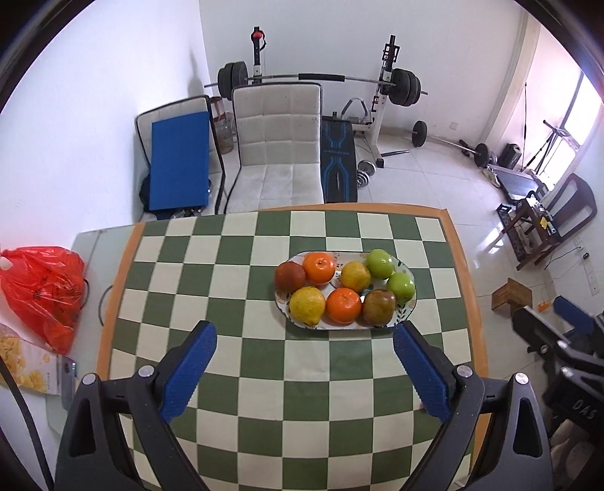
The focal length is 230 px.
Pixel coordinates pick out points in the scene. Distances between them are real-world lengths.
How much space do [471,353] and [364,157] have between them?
1793 mm

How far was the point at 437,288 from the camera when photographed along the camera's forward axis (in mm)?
444

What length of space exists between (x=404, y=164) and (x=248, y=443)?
209.7cm

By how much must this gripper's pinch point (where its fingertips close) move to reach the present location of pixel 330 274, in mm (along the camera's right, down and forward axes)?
(50, -1, 285)

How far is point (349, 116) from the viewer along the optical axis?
1.825m

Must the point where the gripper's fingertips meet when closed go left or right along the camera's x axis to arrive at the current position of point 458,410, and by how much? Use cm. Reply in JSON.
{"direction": "right", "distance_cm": 4.9}

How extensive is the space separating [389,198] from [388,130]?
102.0 centimetres

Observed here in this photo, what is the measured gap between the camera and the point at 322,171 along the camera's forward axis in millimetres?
1475

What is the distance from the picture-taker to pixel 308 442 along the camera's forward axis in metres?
0.299

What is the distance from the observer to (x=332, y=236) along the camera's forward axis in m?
0.507

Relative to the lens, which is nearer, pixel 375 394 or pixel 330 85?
pixel 375 394

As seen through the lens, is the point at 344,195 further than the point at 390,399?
Yes

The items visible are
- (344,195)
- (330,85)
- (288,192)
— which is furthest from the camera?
(330,85)

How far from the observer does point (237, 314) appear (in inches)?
16.35

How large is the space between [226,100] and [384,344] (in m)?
2.115

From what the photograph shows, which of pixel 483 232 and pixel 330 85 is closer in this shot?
pixel 483 232

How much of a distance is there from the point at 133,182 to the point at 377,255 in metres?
1.102

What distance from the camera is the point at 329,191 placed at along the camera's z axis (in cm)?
142.3

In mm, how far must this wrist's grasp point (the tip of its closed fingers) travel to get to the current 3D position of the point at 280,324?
295

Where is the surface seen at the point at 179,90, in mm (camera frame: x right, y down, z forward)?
(-826, -1099, 1080)

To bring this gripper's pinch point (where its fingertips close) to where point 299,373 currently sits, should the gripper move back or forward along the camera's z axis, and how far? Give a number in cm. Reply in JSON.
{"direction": "forward", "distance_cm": 23.3}

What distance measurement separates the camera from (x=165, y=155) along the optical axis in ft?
2.692

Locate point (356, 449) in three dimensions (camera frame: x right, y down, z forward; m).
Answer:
(0.093, 0.337, 0.289)

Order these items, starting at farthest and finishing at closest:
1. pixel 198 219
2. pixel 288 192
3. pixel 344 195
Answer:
1. pixel 344 195
2. pixel 288 192
3. pixel 198 219

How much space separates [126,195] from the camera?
2.647 feet

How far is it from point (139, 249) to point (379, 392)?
62.5 cm

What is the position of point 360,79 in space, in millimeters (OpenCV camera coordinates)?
(422, -1305, 1317)
